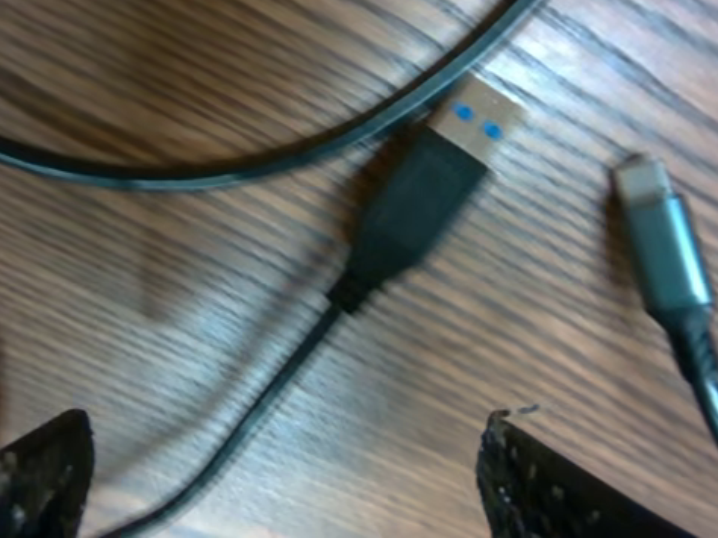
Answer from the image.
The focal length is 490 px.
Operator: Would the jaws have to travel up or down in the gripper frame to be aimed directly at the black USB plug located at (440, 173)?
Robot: Up.
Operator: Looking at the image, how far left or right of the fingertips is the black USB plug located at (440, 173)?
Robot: 2.7 cm to the right.
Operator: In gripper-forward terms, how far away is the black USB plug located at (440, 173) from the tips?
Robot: 1.6 cm.
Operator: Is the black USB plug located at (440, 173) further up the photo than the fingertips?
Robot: Yes.
